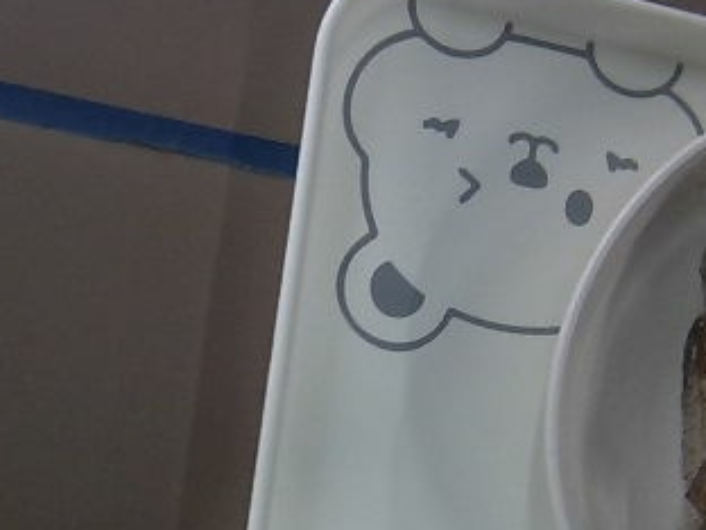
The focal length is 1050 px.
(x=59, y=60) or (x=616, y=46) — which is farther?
(x=616, y=46)

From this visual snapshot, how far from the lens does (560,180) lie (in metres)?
0.32

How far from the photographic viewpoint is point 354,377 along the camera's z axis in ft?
1.00

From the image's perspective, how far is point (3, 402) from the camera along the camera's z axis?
289mm

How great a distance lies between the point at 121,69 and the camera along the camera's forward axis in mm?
302

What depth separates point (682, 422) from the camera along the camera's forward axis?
31.9cm

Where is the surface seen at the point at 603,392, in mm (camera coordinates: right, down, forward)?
(74, 38, 314)

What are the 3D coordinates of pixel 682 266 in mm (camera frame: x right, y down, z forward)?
(97, 1, 318)

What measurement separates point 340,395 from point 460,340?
1.57 inches

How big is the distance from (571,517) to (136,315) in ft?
0.46

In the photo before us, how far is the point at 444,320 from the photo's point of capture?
0.31m

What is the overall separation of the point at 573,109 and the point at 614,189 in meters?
0.03

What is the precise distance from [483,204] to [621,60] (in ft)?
0.20

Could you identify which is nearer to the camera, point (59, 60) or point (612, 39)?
point (59, 60)

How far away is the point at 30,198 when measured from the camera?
294mm

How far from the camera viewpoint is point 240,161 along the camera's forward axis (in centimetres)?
30.7

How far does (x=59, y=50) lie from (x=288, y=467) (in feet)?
0.44

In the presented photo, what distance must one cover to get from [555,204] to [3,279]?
16.4 centimetres

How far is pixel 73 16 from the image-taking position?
300 millimetres

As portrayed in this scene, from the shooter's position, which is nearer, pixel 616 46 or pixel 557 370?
pixel 557 370

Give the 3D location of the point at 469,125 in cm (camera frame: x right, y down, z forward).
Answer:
(3.4, -4.1, 31.9)
